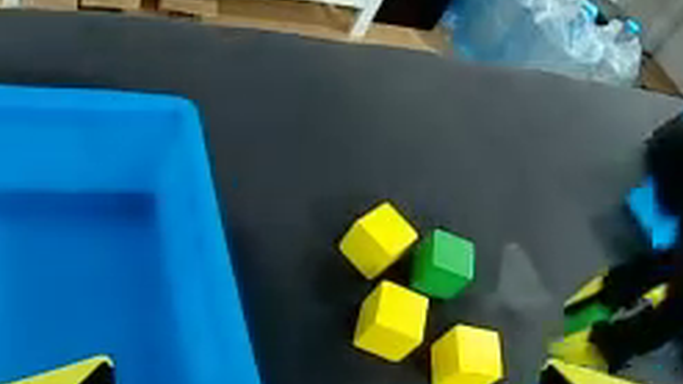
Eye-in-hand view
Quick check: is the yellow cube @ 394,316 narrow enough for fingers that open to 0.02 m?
No
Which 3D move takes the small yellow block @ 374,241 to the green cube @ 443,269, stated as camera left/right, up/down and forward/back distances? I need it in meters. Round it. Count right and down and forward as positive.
(+0.04, +0.02, +0.00)
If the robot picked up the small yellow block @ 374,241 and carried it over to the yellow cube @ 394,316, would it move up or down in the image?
down
